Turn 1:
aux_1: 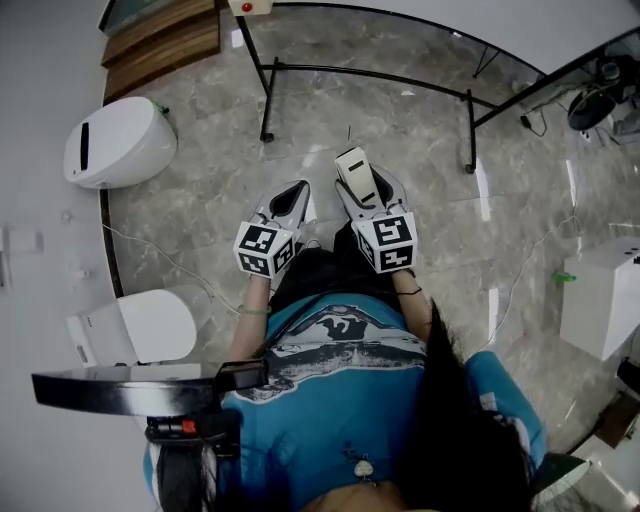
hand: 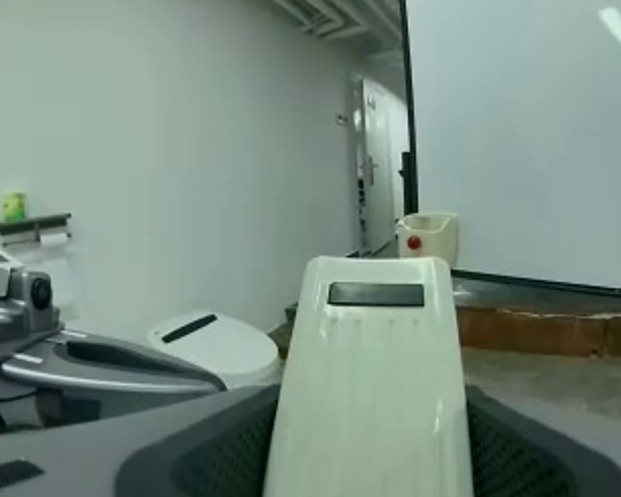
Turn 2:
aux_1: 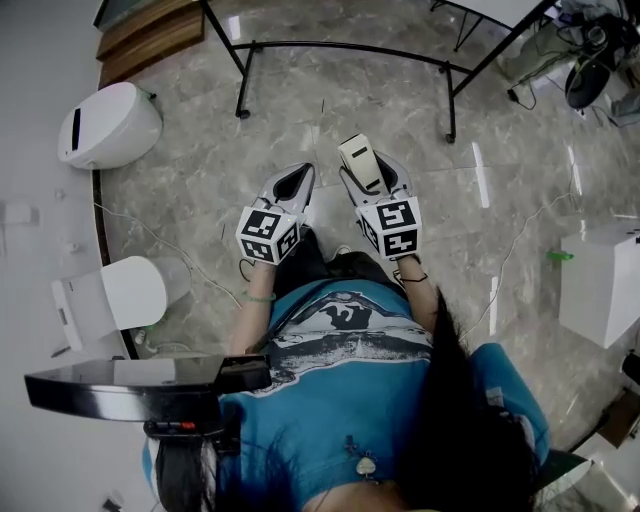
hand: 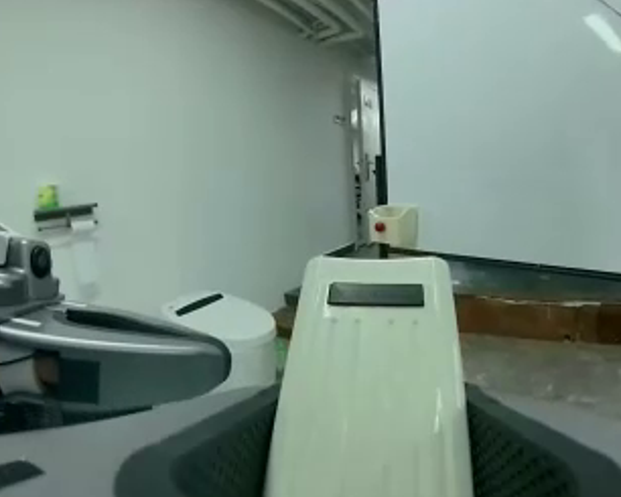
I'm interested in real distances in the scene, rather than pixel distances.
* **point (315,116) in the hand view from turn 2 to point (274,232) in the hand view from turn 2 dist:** 121 cm.
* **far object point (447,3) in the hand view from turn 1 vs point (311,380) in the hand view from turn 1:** Point (447,3) in the hand view from turn 1.
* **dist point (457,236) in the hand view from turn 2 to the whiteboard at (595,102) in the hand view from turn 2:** 51 cm.
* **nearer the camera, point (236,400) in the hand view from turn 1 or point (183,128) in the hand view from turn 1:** Point (236,400) in the hand view from turn 1.
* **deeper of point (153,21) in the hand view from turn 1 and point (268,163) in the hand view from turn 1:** Point (268,163) in the hand view from turn 1.
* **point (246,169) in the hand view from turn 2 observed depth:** 230 cm.
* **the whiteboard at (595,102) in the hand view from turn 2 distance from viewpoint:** 46 cm.
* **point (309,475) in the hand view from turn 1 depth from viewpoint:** 8 cm.
